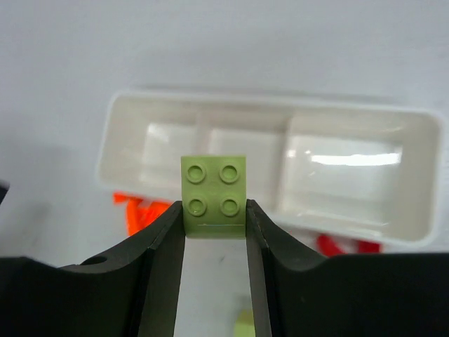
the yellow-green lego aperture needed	3.1 cm
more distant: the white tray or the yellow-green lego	The white tray
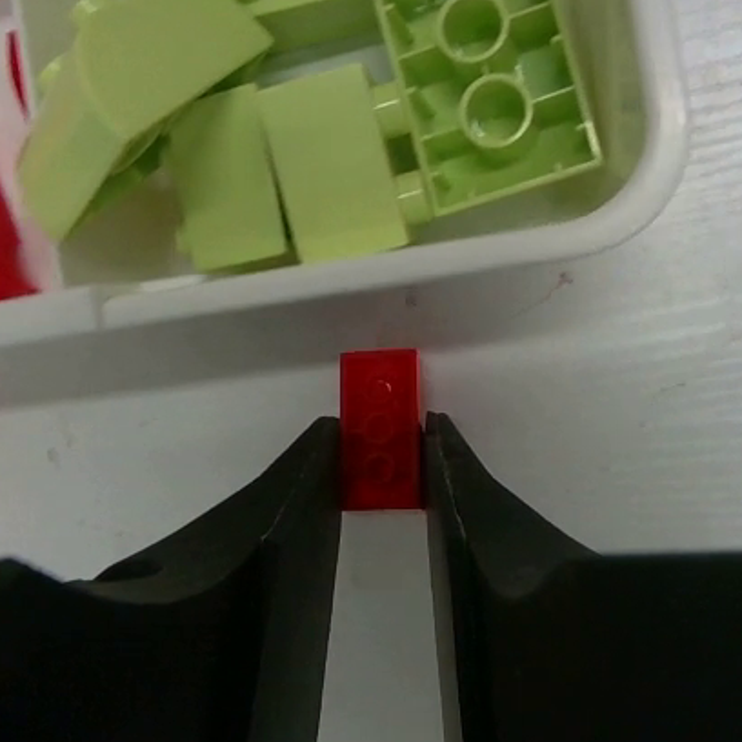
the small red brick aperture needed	1.5 cm
